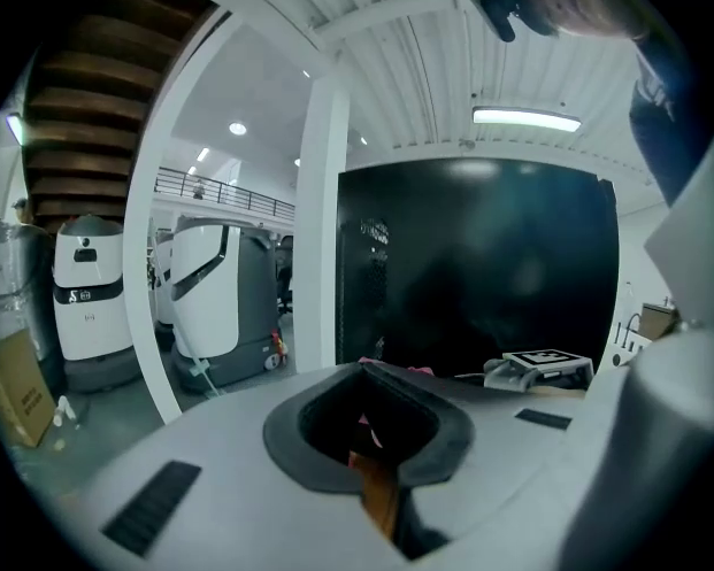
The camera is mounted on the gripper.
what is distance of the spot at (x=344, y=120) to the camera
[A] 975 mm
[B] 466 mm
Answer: [A]
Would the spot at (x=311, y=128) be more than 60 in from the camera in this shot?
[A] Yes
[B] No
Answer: [B]
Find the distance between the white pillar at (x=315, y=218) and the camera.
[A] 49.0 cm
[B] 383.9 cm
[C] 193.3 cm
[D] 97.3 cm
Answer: [D]
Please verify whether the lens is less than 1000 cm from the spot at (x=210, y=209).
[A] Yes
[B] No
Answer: [A]
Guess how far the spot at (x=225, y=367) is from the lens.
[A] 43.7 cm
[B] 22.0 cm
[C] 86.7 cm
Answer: [C]
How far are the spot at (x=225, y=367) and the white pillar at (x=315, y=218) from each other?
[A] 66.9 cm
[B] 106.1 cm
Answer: [B]
